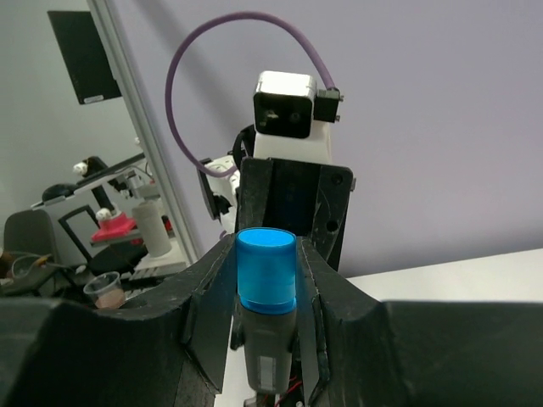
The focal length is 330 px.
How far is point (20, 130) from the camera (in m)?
2.208
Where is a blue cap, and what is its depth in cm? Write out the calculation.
Location: (266, 250)
Edges: (266, 228), (266, 314)
Apparent size = 314 − 228 = 86 px
Actual size ≈ 3.8 cm
Depth = focal length × actual size ÷ apparent size = 330 × 3.8 ÷ 86 = 14.6 cm
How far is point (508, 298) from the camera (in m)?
0.628
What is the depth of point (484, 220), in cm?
78.0
